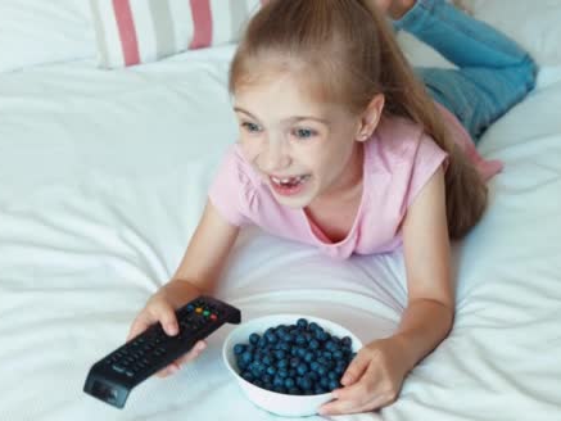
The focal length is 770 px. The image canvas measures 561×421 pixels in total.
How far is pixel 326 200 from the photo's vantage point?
3.43 ft

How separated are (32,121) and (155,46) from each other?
0.32 meters

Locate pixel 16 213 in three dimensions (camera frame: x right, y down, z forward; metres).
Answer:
(-0.37, 0.00, 1.07)

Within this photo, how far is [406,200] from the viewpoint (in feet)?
3.22

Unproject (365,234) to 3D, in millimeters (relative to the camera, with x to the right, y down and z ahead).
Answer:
(111, 31, 1011)

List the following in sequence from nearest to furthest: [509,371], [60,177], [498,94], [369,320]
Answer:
[509,371], [369,320], [60,177], [498,94]

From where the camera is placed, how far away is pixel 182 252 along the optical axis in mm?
1047

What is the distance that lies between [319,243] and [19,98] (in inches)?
26.0

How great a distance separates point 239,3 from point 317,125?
31.2 inches

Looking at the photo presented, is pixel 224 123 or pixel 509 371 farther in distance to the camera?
pixel 224 123

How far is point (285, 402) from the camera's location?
0.74m

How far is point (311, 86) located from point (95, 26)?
79cm

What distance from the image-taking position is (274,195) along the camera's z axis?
0.99 m

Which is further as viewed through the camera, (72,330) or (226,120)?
(226,120)

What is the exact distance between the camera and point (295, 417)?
756mm

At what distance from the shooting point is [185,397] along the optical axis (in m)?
0.79

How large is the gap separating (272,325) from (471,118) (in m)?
0.72

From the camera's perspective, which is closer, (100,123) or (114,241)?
(114,241)

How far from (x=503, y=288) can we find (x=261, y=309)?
0.29m

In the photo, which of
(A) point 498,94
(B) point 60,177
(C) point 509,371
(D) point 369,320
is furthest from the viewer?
(A) point 498,94

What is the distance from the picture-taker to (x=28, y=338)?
85 centimetres

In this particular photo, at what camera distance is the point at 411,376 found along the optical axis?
81cm

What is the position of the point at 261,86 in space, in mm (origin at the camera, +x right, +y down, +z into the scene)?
(-21, -136, 846)
